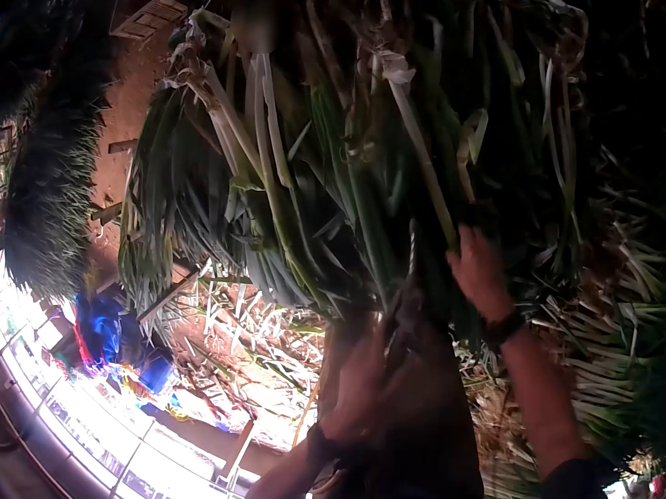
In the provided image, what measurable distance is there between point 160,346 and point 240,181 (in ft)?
5.650

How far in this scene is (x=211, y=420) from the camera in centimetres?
157.7

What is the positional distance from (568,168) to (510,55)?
32.0 cm

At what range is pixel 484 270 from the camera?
404 millimetres

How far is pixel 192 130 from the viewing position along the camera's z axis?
557mm

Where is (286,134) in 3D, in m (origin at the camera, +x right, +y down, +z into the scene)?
(-0.096, -0.226, 0.522)

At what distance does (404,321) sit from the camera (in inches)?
14.59

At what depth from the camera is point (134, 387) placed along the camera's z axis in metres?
1.618

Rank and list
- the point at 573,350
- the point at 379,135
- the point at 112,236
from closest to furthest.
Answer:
the point at 379,135, the point at 573,350, the point at 112,236

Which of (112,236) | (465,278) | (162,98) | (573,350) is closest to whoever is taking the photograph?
(465,278)

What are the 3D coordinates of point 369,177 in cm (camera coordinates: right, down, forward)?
(6.1, -12.4, 47.5)

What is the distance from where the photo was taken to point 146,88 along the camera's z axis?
3.352 feet

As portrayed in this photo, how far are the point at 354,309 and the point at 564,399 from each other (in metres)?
0.571

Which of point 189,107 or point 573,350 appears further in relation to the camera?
point 573,350

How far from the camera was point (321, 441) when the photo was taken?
1.068 feet

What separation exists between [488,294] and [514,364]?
125 mm

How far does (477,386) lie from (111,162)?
238.7 centimetres

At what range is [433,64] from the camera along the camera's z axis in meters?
0.428

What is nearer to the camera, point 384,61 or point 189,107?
point 384,61

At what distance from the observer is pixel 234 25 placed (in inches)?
16.78

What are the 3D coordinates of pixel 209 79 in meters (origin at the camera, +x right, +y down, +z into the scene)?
(-0.270, -0.348, 0.471)

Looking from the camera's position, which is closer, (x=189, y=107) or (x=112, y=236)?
(x=189, y=107)

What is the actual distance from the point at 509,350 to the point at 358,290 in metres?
0.434
